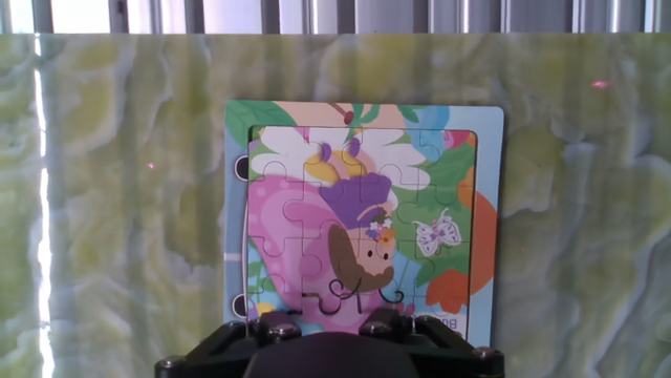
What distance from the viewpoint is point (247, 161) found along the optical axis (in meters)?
0.258

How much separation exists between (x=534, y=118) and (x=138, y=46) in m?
0.218

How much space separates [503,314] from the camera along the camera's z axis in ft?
0.887

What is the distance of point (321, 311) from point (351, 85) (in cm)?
12.6

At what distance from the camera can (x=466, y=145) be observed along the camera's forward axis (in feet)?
0.846

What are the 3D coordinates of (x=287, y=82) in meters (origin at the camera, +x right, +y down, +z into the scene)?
(-0.028, -0.055, 0.258)

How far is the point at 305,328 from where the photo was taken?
10.50 inches

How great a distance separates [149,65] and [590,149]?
24.5 centimetres

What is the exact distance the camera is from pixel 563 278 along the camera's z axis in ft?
0.881

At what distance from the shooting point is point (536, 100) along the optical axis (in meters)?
0.259

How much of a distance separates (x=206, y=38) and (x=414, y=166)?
0.132m

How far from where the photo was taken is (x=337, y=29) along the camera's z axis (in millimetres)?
258

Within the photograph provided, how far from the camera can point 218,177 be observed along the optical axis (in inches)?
10.33

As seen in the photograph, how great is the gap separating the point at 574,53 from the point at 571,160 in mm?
58

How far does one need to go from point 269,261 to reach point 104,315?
0.327ft

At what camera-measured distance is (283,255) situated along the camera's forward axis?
26.2 cm

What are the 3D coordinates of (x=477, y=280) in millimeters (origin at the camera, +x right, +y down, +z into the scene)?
(78, 54, 265)

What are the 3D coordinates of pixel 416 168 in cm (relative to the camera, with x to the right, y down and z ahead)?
(4.3, -0.9, 25.9)
